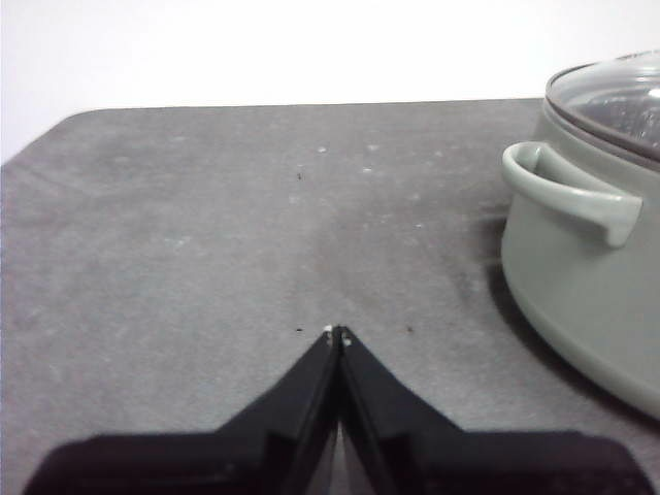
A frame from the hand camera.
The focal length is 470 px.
Along the tool axis, the pot at (588, 268) sits beyond the tool tip by 3.8 inches.
The horizontal offset in the image from the tool tip to the pot at (588, 268) is 4.8 inches right.
